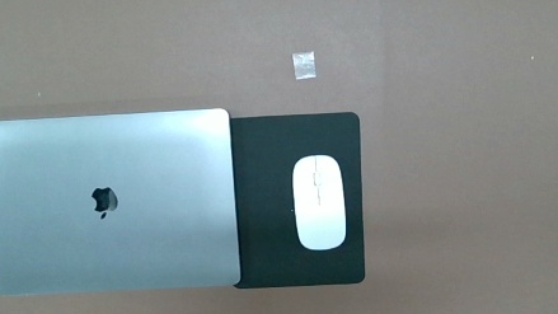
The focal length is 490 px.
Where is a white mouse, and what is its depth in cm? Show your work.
Pixel: (315, 174)
Edge pixels: (315, 155), (322, 249)
Apparent span = √((322 - 315)² + (249 - 155)²) = 94 px
Real span ≈ 11.3 cm
Distance = focal length × real span / apparent span = 490 × 11.3 / 94 = 58.9 cm
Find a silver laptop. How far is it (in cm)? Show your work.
Pixel: (118, 201)
Edge pixels: (101, 116), (111, 289)
Apparent span = √((111 - 101)² + (289 - 116)²) = 173 px
Real span ≈ 20.8 cm
Distance = focal length × real span / apparent span = 490 × 20.8 / 173 = 58.9 cm
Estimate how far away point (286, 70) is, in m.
0.572
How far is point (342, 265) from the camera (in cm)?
59.9
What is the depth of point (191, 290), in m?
0.606
